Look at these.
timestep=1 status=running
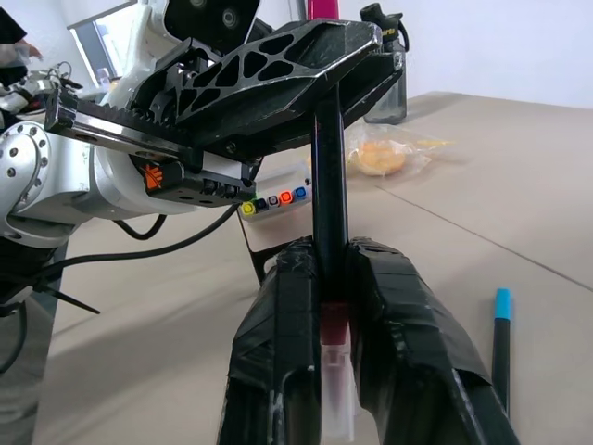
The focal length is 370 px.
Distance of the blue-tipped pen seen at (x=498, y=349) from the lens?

22.3 centimetres

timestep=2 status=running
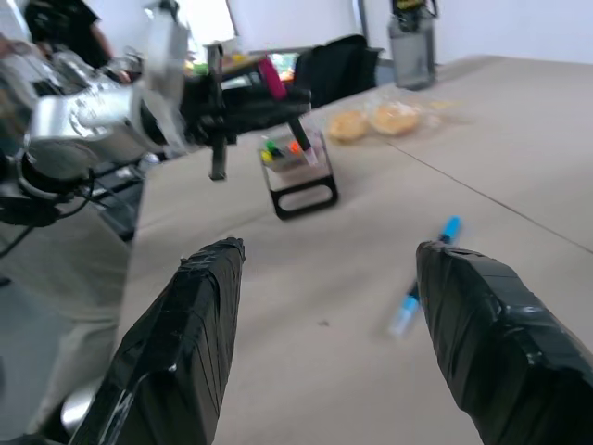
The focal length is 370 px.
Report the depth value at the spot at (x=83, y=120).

30.4 centimetres

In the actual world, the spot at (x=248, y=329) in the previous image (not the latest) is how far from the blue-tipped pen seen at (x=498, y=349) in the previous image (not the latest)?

21.8 centimetres

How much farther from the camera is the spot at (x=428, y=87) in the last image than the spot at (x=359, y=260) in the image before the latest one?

61.9 centimetres

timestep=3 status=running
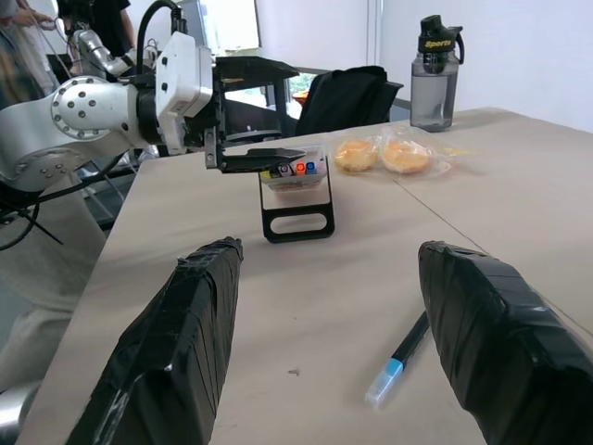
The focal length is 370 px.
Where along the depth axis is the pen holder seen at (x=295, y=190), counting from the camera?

41.0 centimetres

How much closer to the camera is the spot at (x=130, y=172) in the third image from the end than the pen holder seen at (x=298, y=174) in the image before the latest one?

26.1 centimetres

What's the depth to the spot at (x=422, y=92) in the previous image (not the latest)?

68.3 centimetres

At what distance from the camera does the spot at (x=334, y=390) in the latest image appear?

23.7 centimetres

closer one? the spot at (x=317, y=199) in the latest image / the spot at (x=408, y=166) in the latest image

the spot at (x=317, y=199) in the latest image

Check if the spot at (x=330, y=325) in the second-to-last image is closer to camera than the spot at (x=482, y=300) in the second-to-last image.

no

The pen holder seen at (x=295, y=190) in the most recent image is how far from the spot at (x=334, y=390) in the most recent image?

22.8 centimetres

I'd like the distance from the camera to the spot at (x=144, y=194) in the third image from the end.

17.5 centimetres

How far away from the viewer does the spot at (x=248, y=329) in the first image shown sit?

6.4 centimetres

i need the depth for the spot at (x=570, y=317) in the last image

26.3 centimetres

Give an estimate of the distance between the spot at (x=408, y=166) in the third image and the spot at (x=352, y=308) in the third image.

28.2 centimetres

